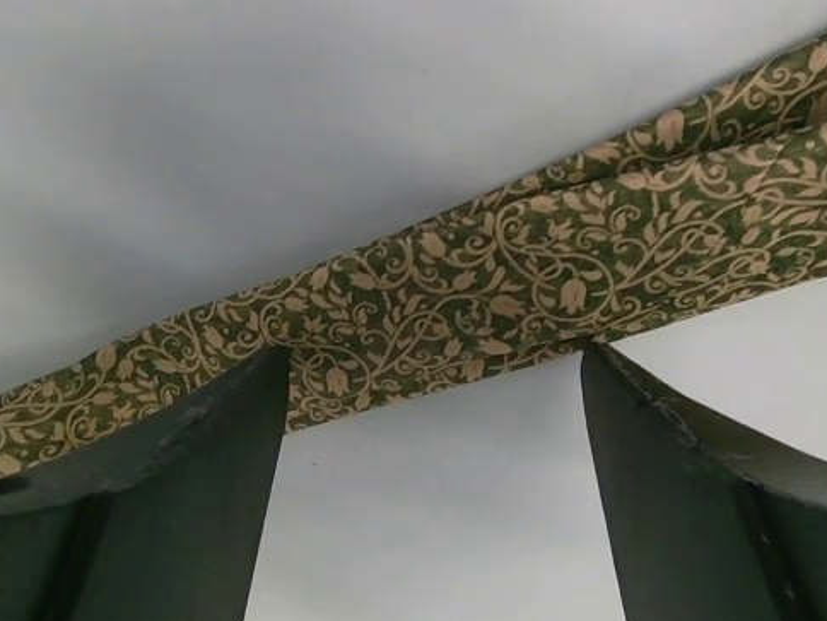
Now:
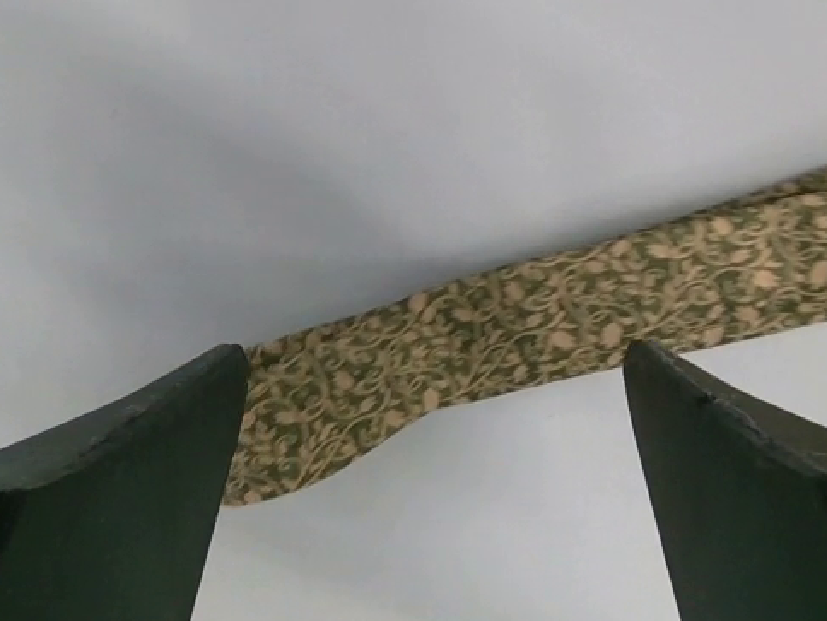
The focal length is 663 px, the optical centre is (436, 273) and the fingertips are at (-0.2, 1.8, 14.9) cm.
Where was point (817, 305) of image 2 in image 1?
[582, 330]
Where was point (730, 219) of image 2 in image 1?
[443, 236]
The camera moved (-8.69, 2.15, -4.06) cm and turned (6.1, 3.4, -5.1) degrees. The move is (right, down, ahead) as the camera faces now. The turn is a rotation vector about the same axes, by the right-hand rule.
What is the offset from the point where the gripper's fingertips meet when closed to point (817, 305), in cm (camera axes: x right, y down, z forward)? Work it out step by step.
Same point in image 1: (582, 330)
Lens distortion: small
Corrected for the turn = (582, 330) rotated by (-6.1, -3.4, 5.1) degrees = (534, 412)
Parallax in x = 534 - 817 = -283 px
Pixels from centre = 534 - 436 = 98 px
Depth = (focal length * move right - pixels from centre * move ahead) / parallax = (663 * (-8.69) - 98 * (-4.06)) / (-283) = (-5761.47 - (-397.88)) / (-283) = -5363.59 / (-283) = 19.0 cm
Right of the camera = (x - centre x) * depth / focal length = (817 - 436) * 19.0 / 663 = 10.9 cm
Down from the camera = (y - centre y) * depth / focal length = (305 - 273) * 19.0 / 663 = 0.9 cm
From the fingertips = (right, down, depth) - fingertips = (10.9, 0.9, 19.0) - (-0.2, 1.8, 14.9) = (11.1, -0.9, 4.1) cm
Would the fingertips close on that exact spot? no
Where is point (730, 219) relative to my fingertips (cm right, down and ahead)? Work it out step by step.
Same point in image 1: (443, 236)
Lens distortion: small
Corrected for the turn = (443, 236) rotated by (-6.1, -3.4, 5.1) degrees = (404, 306)
Parallax in x = 404 - 730 = -326 px
Pixels from centre = 404 - 436 = -32 px
Depth = (focal length * move right - pixels from centre * move ahead) / parallax = (663 * (-8.69) - (-32) * (-4.06)) / (-326) = (-5761.47 - 129.92) / (-326) = -5891.39 / (-326) = 18.1 cm
Right of the camera = (x - centre x) * depth / focal length = (730 - 436) * 18.1 / 663 = 8.0 cm
Down from the camera = (y - centre y) * depth / focal length = (219 - 273) * 18.1 / 663 = -1.5 cm
From the fingertips = (right, down, depth) - fingertips = (8.0, -1.5, 18.1) - (-0.2, 1.8, 14.9) = (8.2, -3.3, 3.2) cm
Would the fingertips close on that exact spot? no
